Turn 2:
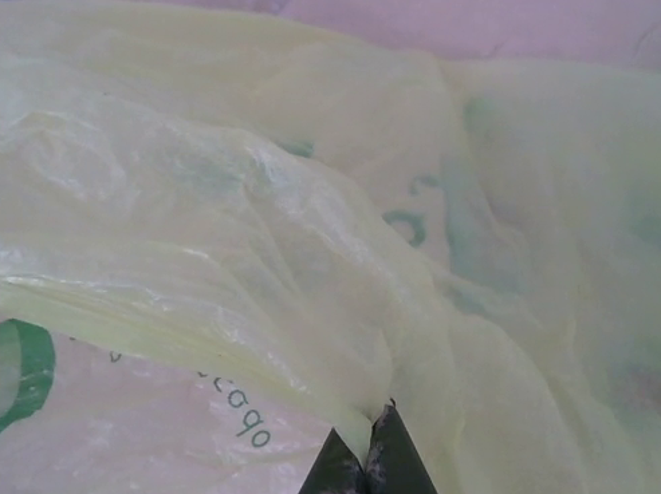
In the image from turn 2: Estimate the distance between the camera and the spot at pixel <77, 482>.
27.6 centimeters
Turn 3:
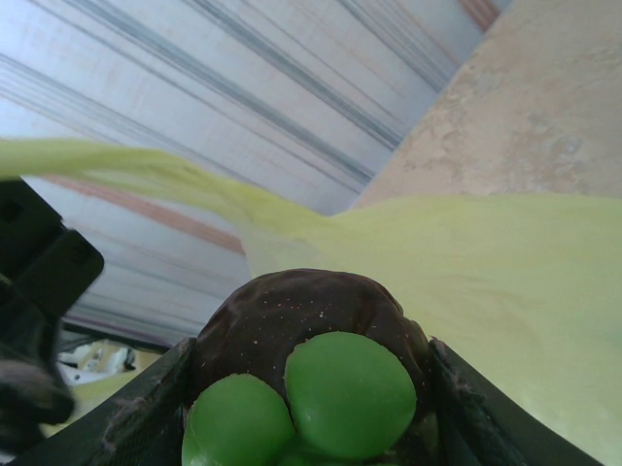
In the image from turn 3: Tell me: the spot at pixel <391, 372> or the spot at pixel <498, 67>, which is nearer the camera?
the spot at pixel <391, 372>
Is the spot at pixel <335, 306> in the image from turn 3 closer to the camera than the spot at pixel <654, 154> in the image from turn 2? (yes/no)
yes
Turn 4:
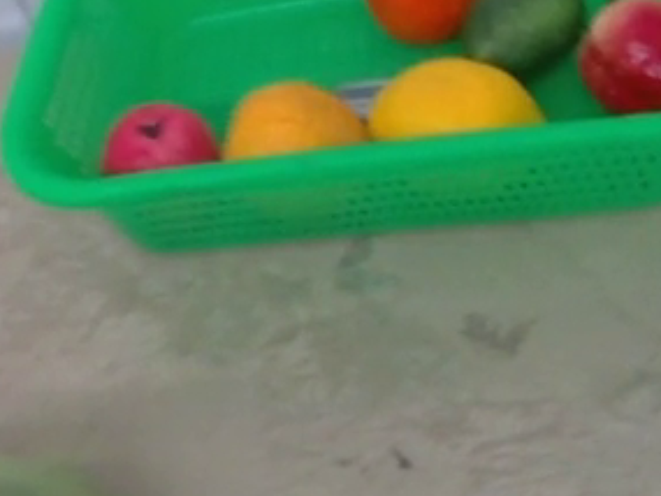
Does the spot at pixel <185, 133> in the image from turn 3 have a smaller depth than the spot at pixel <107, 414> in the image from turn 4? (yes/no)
no
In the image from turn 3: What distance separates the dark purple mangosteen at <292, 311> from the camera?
9.2 centimeters
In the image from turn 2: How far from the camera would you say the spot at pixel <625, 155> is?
26.1 centimeters
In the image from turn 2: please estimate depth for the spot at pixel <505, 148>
27.9 centimeters
